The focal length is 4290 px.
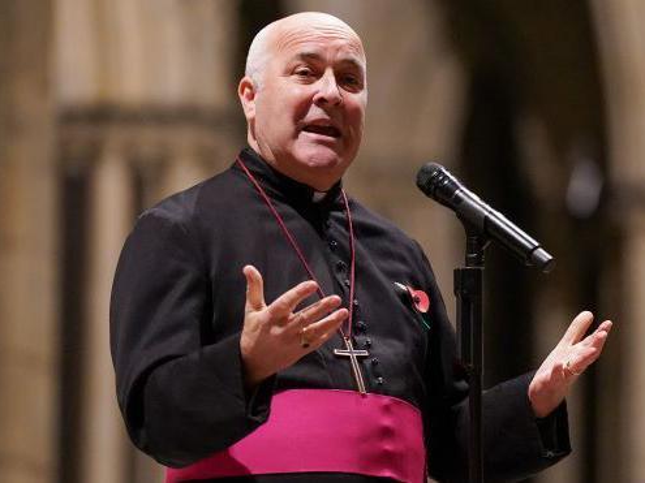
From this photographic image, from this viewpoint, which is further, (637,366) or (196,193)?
(637,366)

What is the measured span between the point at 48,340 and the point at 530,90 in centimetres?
1819

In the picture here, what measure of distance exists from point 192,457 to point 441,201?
30.6 inches

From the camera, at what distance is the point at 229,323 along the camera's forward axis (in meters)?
6.81

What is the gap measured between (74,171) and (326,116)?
60.5 feet

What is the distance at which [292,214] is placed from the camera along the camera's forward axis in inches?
282

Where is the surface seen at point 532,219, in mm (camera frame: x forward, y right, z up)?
(33899, 1659, 175)

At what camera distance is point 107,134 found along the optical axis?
2494cm

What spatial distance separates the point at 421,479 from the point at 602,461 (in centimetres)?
2310

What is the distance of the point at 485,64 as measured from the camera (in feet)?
111

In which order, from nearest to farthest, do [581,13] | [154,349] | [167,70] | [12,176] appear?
[154,349], [12,176], [167,70], [581,13]

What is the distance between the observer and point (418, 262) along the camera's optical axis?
7531 mm

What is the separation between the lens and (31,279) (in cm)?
1540

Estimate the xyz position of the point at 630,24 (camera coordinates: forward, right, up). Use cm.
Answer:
(2757, 198, 140)

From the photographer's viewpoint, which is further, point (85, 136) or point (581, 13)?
point (581, 13)

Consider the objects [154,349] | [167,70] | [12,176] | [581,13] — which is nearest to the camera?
[154,349]

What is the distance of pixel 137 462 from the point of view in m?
24.1

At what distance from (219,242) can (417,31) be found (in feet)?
75.8

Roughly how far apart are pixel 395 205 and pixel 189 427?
2264 cm

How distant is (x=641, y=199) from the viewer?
2854cm

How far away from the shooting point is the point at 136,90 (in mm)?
24817

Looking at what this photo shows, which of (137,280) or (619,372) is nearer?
(137,280)

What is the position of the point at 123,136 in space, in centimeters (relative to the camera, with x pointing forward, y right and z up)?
(2490, -116, 61)
